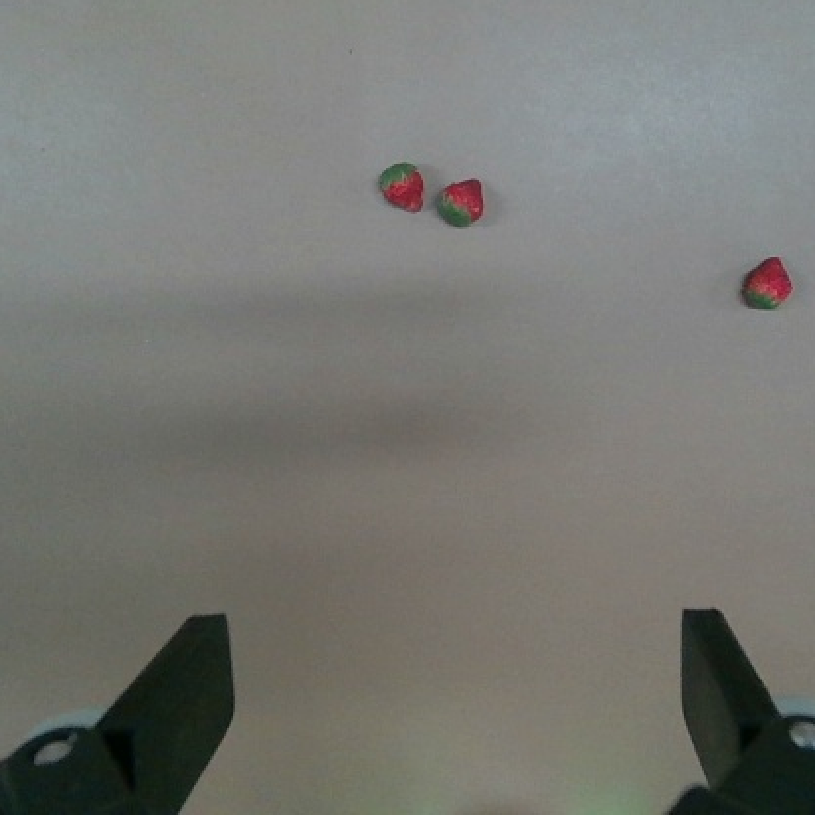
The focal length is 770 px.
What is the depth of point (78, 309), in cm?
60.5
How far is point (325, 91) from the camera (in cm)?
56.5
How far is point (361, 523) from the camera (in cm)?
63.5
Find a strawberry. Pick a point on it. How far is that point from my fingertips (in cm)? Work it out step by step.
Where the fingertips would meet: at (456, 622), depth ~ 16.4 cm
Strawberry: at (768, 285), depth ~ 56.5 cm
Forward = object depth - fingertip depth = 56.5 - 16.4 = 40.1 cm
Right of the fingertips ~ 20.4 cm
Down from the fingertips ~ -10.2 cm
Distance = sqrt(forward**2 + right**2 + down**2) = sqrt(40.1**2 + 20.4**2 + (-10.2)**2) = 46.1 cm
